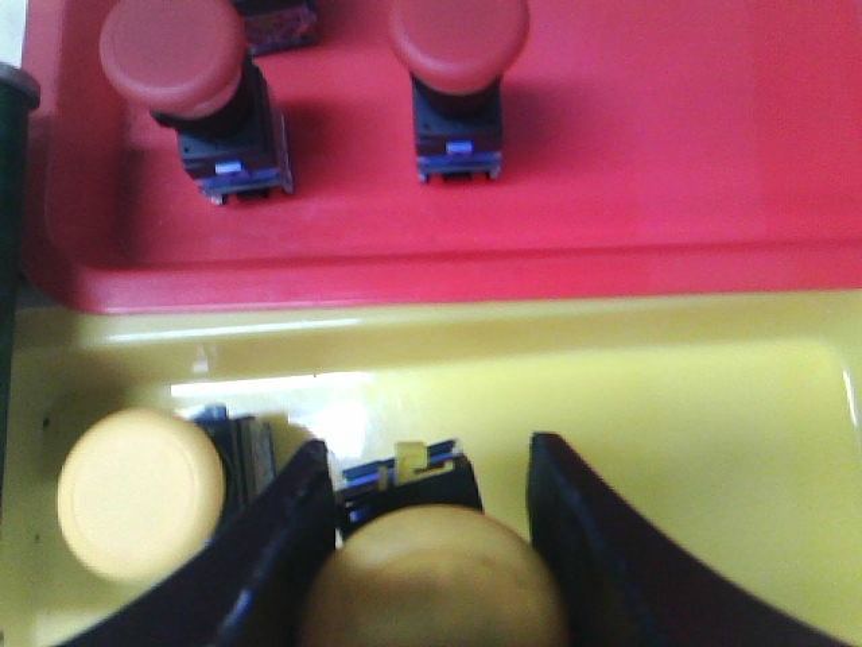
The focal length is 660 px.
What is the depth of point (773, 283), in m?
0.211
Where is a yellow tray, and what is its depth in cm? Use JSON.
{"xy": [710, 405], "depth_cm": 23.5}
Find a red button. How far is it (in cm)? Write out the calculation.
Pixel: (455, 43)
Endpoints: (393, 47), (521, 47)
Apparent span = 521 − 393 = 128 px
Actual span ≈ 3.4 cm
Depth = focal length × actual span ÷ apparent span = 660 × 3.4 ÷ 128 = 17.5 cm
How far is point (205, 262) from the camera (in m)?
0.243
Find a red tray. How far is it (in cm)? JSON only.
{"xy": [683, 134], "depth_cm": 25.3}
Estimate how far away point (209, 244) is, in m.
0.246
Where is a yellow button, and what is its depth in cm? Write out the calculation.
Pixel: (142, 477)
Endpoints: (141, 409), (141, 580)
Apparent span = 580 − 409 = 171 px
Actual span ≈ 3.9 cm
Depth = focal length × actual span ÷ apparent span = 660 × 3.9 ÷ 171 = 15.1 cm
